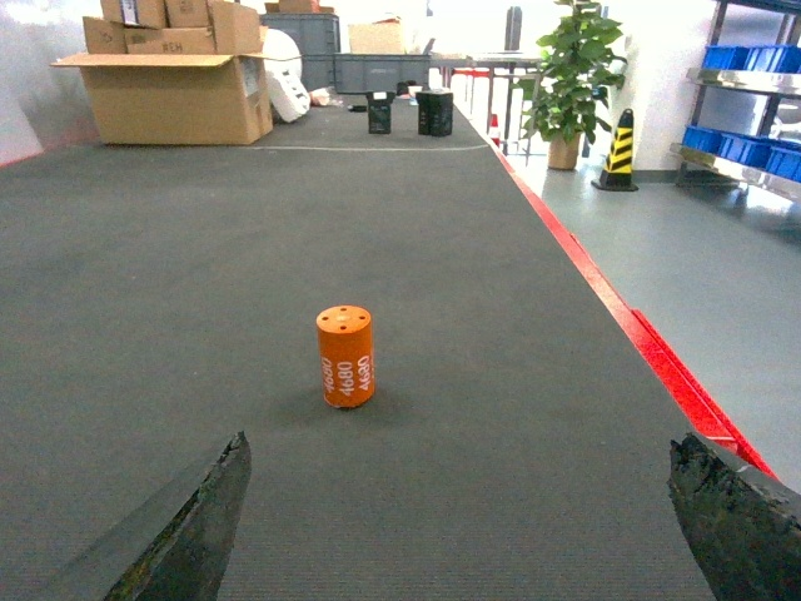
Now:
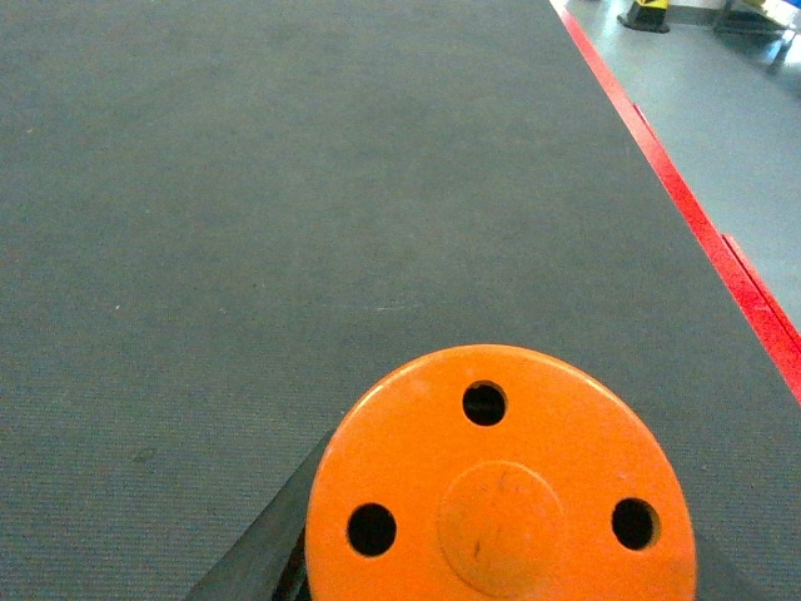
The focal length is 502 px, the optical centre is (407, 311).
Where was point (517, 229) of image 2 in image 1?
[475, 315]
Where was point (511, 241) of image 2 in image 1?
[470, 322]
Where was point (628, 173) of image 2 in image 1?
[562, 277]
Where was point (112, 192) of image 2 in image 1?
[189, 309]
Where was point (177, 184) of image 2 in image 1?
[233, 302]
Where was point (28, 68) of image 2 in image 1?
[130, 242]
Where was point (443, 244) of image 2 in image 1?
[420, 326]
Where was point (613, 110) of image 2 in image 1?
[554, 239]
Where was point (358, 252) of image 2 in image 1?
hidden
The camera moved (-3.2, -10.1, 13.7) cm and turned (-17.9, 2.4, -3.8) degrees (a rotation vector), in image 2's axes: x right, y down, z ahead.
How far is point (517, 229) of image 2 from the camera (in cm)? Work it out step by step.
Match in image 1: (475, 315)
Lens distortion: small
Corrected for the turn = (475, 315) rotated by (17.9, -2.4, 3.8) degrees = (461, 158)
Disparity in y = 158 - 229 = -71 px
Pixels from centre = 158 - 311 = -153 px
Depth = (focal length * move down - pixels from centre * move ahead) / disparity = (502 * (-10.1) - (-153) * 13.7) / (-71) = (-5070.2 - (-2096.1)) / (-71) = -2974.1 / (-71) = 41.9 cm
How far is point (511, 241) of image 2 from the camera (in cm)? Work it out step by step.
Match in image 1: (470, 322)
Lens distortion: small
Corrected for the turn = (470, 322) rotated by (17.9, -2.4, 3.8) degrees = (455, 165)
Disparity in y = 165 - 241 = -76 px
Pixels from centre = 165 - 311 = -146 px
Depth = (focal length * move down - pixels from centre * move ahead) / disparity = (502 * (-10.1) - (-146) * 13.7) / (-76) = (-5070.2 - (-2000.2)) / (-76) = -3070 / (-76) = 40.4 cm
